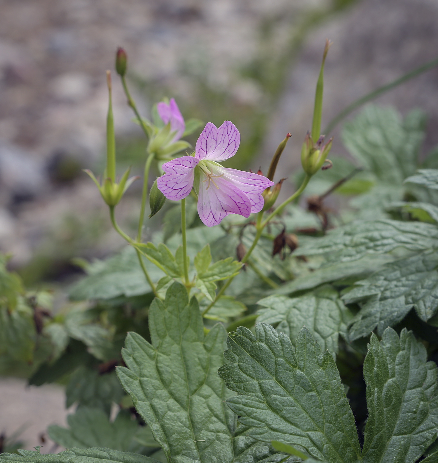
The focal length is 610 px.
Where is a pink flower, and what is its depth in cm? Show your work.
Position in the image: (215, 178)
Edges: (179, 157), (262, 208)
Span in pixels = √((262 - 179)² + (208 - 157)²) = 97 px
Actual span ≈ 2.5 cm
Distance from the camera = focal length · actual span / span in pixels = 610 · 2.5 / 97 = 15.7 cm
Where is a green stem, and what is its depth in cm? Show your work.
Position in the image: (258, 237)
Edges: (202, 315), (306, 174)
Span in pixels = √((306 - 202)² + (315 - 174)²) = 175 px
Actual span ≈ 4.9 cm
Distance from the camera = focal length · actual span / span in pixels = 610 · 4.9 / 175 = 17.1 cm
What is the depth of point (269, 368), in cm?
15.1
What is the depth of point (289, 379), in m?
0.151
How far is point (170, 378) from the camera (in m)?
0.157
